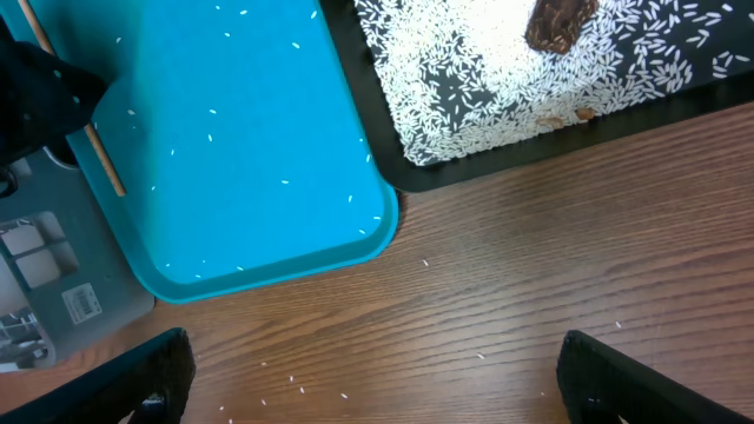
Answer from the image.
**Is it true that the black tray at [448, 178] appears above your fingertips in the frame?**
Yes.

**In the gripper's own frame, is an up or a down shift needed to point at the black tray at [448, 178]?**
Down.

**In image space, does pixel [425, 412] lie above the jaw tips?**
No.

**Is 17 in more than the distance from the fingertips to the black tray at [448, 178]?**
Yes.

